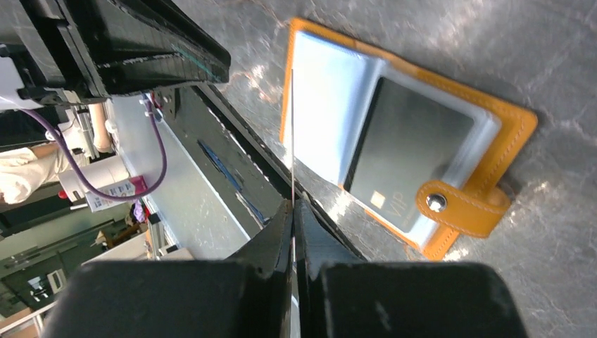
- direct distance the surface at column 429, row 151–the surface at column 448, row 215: 3.5 cm
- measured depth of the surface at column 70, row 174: 82.9 cm
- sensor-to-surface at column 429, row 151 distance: 16.0 cm
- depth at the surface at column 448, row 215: 15.2 cm
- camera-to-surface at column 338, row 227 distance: 26.1 cm
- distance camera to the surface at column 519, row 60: 12.8 cm
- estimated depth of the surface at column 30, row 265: 424.7 cm
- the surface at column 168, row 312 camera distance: 3.1 cm
